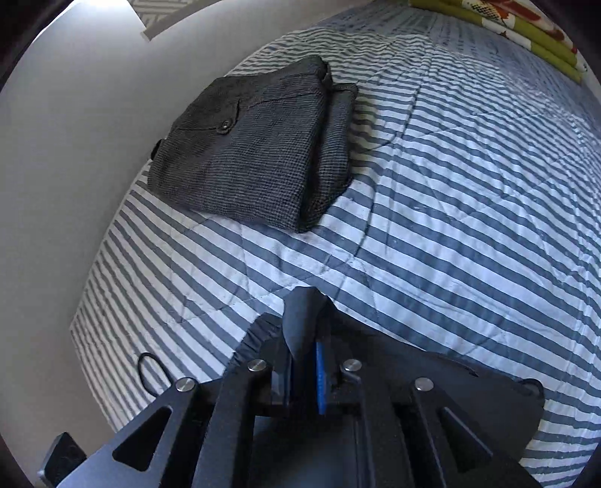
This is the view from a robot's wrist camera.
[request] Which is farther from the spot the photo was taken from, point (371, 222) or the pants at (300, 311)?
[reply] Point (371, 222).
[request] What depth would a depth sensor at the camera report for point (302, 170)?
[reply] 0.198 metres.
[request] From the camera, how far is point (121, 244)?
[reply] 0.285 metres.
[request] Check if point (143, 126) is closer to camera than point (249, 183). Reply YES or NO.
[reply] NO.
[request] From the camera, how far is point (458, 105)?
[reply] 0.215 metres.
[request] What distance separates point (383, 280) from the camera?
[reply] 0.168 metres.
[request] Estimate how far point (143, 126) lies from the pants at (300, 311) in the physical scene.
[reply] 0.462 metres.
